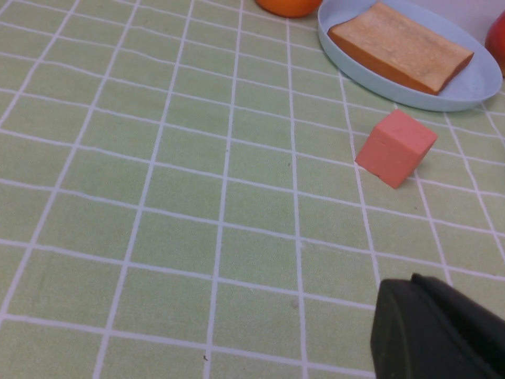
The salmon-pink cube has a width of 3.8 cm.
Seen from the camera, the salmon-pink cube lies at a depth of 32.1 cm.
